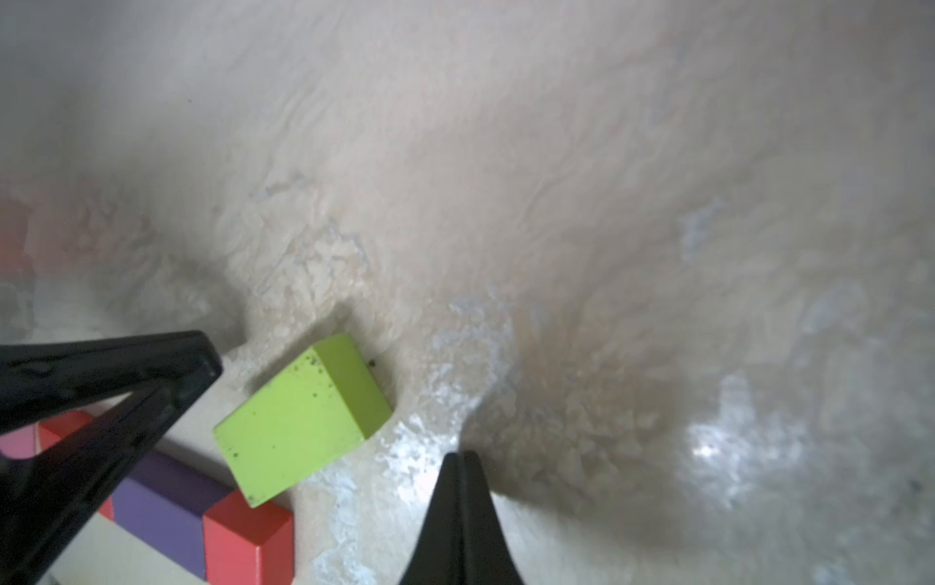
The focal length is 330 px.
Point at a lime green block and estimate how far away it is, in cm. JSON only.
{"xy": [319, 409], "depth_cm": 9.8}
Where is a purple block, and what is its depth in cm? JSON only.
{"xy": [163, 496], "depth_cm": 13.5}
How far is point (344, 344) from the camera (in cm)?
10.4
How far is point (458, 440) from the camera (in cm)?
10.0
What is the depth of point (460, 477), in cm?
8.5
